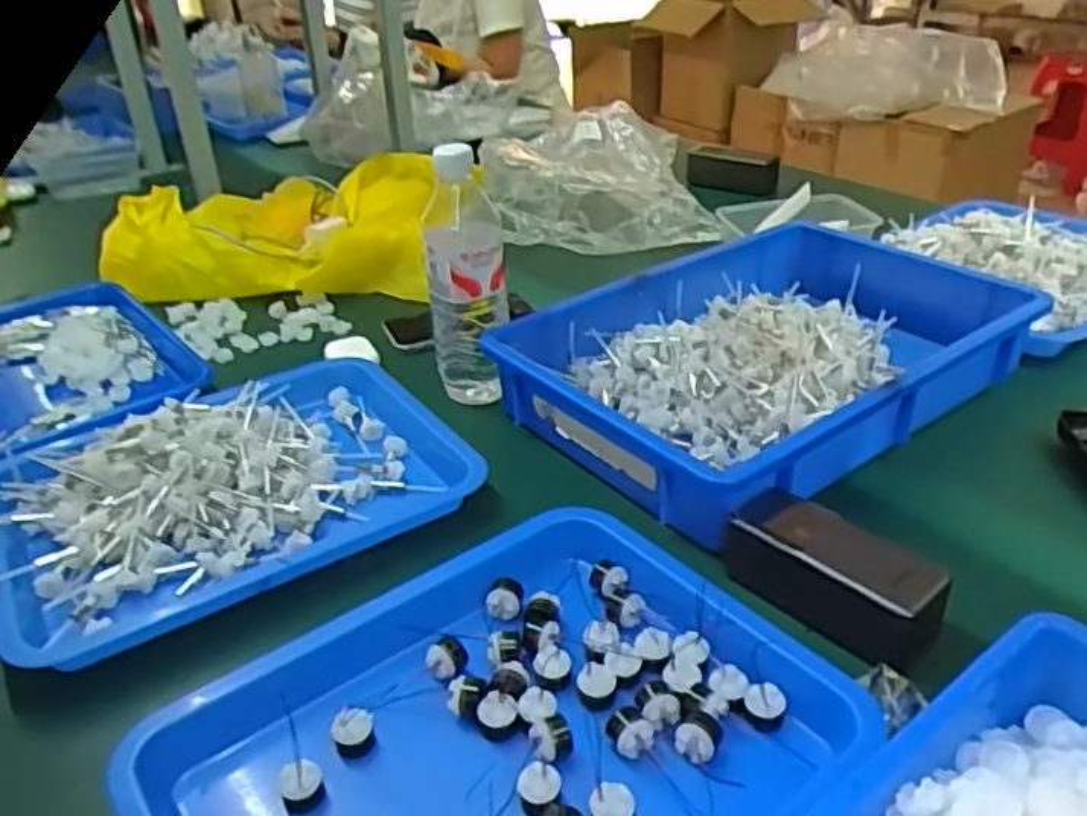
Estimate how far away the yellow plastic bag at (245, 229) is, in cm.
115.9
